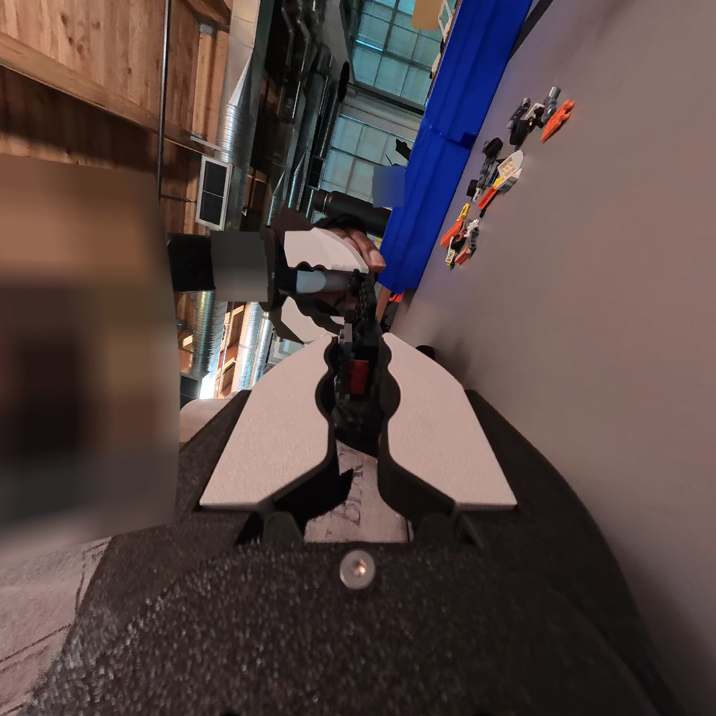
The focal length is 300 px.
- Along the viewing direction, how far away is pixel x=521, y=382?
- 18.1 cm
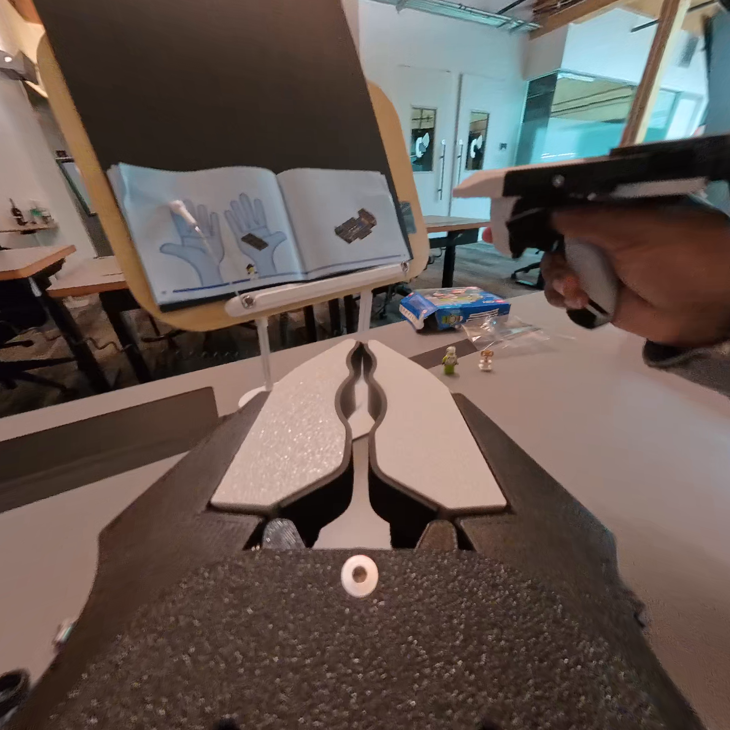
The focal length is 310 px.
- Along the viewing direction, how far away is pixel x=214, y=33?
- 26.9 cm
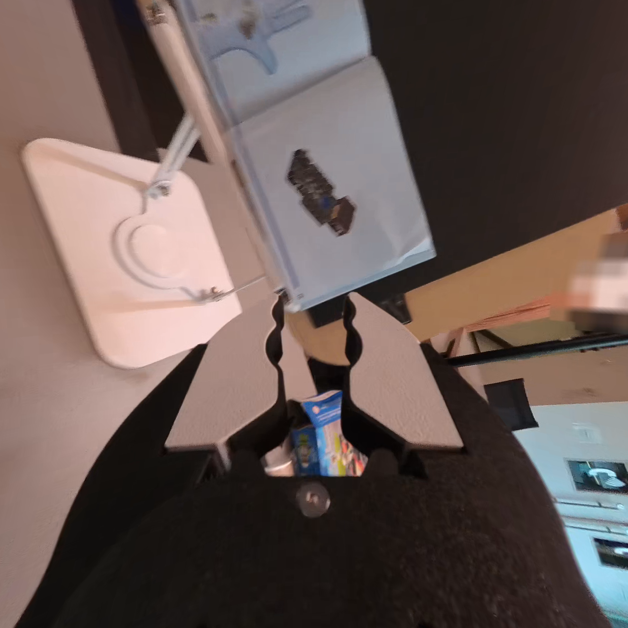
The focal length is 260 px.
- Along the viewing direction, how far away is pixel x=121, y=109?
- 31.1 cm
